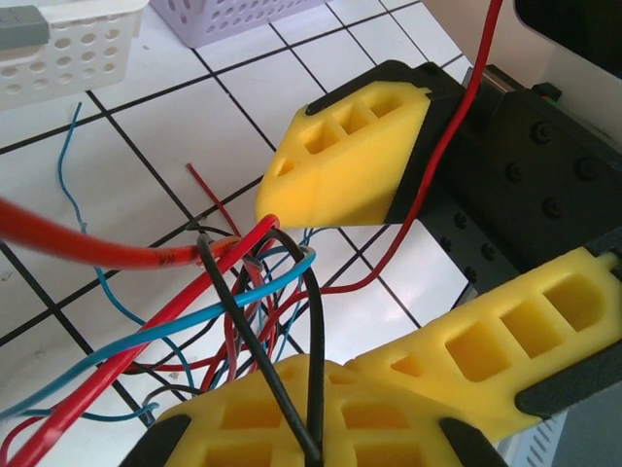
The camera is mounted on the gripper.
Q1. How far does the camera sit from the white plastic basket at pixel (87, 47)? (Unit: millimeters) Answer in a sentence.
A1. The camera is 231 millimeters from the white plastic basket at pixel (87, 47).

